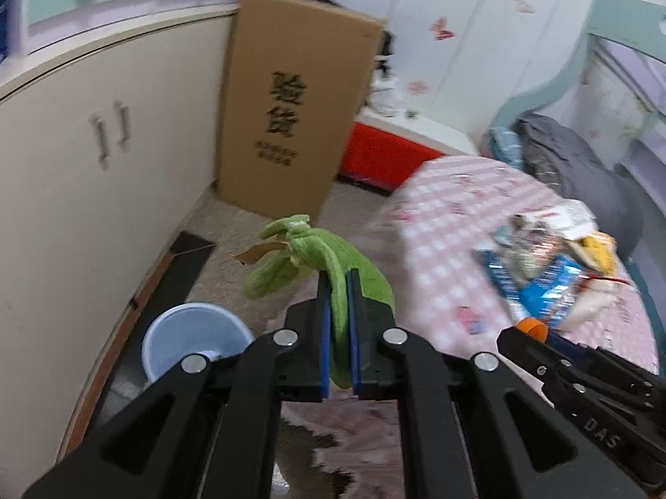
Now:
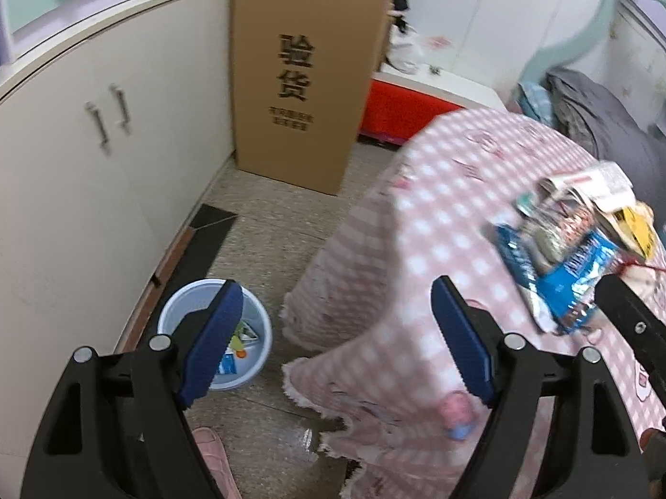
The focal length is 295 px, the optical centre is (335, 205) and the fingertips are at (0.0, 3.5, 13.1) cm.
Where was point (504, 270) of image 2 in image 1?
[488, 285]
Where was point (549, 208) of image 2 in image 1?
[522, 237]
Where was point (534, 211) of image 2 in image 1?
[509, 240]
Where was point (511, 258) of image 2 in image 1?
[494, 275]
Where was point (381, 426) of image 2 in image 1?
[382, 431]
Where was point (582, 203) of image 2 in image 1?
[550, 233]
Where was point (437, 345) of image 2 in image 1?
[447, 340]
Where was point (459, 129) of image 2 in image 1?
[445, 173]
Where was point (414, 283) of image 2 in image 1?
[423, 294]
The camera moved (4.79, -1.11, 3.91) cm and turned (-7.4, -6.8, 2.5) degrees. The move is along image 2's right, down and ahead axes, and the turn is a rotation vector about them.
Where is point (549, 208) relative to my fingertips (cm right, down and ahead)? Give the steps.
In image 1: (522, 237)
Lens distortion: too large to triangulate
Depth ≈ 21.7 cm
Right of the camera ≈ 19.5 cm
Down from the camera ≈ 0.3 cm
Offset = (right, down, depth) - fingertips = (19.5, 0.3, 21.7) - (0.0, 3.5, 13.1) = (19.5, -3.2, 8.6) cm
Would closing now pinch that exact spot? no
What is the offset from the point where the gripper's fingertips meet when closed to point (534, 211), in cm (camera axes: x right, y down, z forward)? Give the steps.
In image 1: (509, 240)
Lens distortion: too large to triangulate
Depth ≈ 22.5 cm
Right of the camera ≈ 18.1 cm
Down from the camera ≈ 0.6 cm
Offset = (right, down, depth) - fingertips = (18.1, 0.6, 22.5) - (0.0, 3.5, 13.1) = (18.1, -2.9, 9.4) cm
Would closing now pinch that exact spot? no
